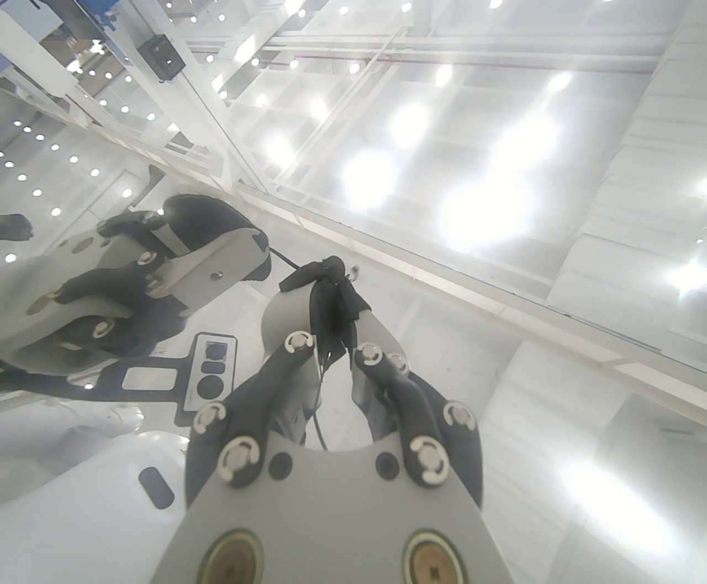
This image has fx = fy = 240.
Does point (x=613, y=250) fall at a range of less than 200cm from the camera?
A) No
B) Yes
A
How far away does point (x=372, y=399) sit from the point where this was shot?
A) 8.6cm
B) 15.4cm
A
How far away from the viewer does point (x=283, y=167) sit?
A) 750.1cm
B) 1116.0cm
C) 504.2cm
C
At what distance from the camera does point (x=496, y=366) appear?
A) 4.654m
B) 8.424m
A
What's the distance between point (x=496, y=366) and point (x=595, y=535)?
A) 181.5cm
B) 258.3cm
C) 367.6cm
B
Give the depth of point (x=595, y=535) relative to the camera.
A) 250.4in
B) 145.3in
B
